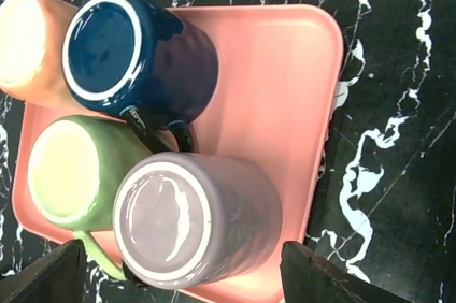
> With a dark bar growing down from the image's top, would the green handle stay uncovered longer than the green mug @ 83,156?
yes
> Sliding a ruler held flat across the picture from its top edge downward, which of the navy mug @ 141,66 or the green mug @ 83,156 does the ruler reach first?
the navy mug
